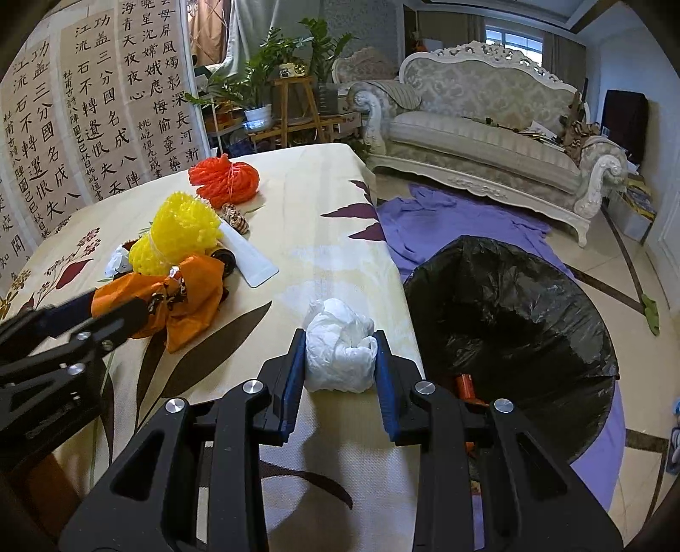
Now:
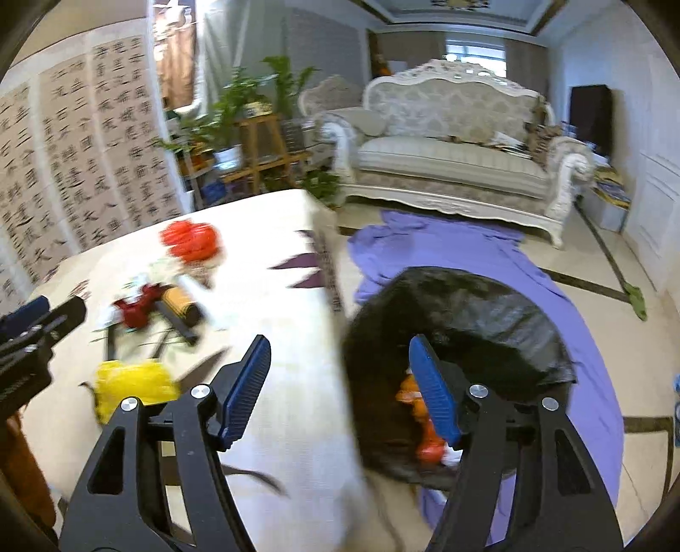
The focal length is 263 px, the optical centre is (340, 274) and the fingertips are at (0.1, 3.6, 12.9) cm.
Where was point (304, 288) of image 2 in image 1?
[364, 240]
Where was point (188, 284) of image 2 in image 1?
[221, 226]
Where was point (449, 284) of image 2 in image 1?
[502, 259]
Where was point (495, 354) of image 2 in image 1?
[540, 340]
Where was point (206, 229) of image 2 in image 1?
[243, 169]
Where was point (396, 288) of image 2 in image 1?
[449, 256]
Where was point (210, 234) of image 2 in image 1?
[248, 175]
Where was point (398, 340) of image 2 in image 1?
[441, 315]
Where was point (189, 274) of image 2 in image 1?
[221, 217]
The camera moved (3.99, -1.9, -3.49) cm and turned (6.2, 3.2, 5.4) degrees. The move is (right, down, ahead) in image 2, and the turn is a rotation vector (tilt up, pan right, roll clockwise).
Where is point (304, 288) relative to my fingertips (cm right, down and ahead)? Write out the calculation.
Match in image 1: (364, 240)
Lens distortion: small
Without the rotation = (364, 240) rotated by (-6.2, -3.2, -5.4) degrees = (347, 267)
Shift in x = 347 − 304 = 43 px
Pixels from centre = 347 − 340 = 7 px
Depth = (focal length × move right − pixels from centre × move ahead) ÷ shift = (263 × 3.99 − 7 × (-3.49)) ÷ 43 = (1049.37 − (-24.43)) ÷ 43 = 1073.8 ÷ 43 = 25.0 cm
Right of the camera = (x − centre x) × depth ÷ focal length = (304 − 340) × 25.0 ÷ 263 = -3.4 cm
Down from the camera = (y − centre y) × depth ÷ focal length = (288 − 274) × 25.0 ÷ 263 = 1.3 cm
From the fingertips = (right, down, depth) − fingertips = (-3.4, 1.3, 25.0) − (0.1, 3.6, 12.9) = (-3.5, -2.3, 12.1) cm
Would closing now pinch that exact spot? no
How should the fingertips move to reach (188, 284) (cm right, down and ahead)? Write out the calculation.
Match in image 1: (221, 226)
Lens distortion: too large to triangulate
Depth ≈ 24.1 cm
Right of the camera ≈ -15.9 cm
Down from the camera ≈ 1.0 cm
From the fingertips = (right, down, depth) − fingertips = (-15.9, 1.0, 24.1) − (0.1, 3.6, 12.9) = (-16.0, -2.6, 11.2) cm
Would closing now pinch that exact spot? no
